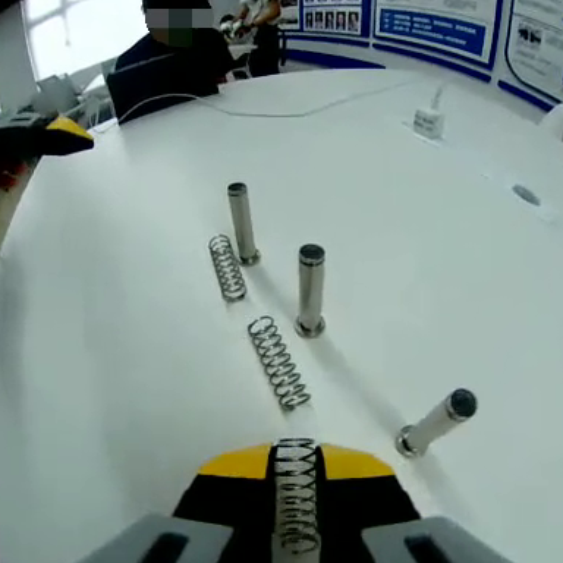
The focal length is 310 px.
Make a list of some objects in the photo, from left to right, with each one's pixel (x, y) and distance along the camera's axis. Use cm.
silver metal pin: [248, 254], 20.4 cm
silver metal pin: [310, 323], 16.8 cm
white power adapter: [428, 122], 34.1 cm
silver metal pin: [456, 408], 8.9 cm

